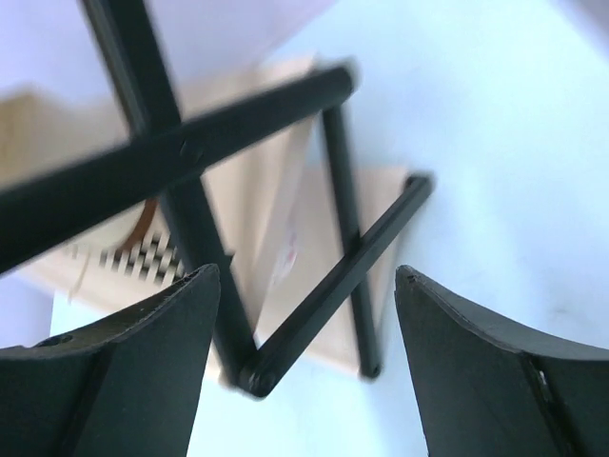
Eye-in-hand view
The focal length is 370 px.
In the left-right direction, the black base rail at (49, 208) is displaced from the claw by 95 millimeters left.
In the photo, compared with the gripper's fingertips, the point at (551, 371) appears lower.
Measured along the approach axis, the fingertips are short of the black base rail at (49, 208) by 12 millimeters.
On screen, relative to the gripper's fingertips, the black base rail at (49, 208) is higher.
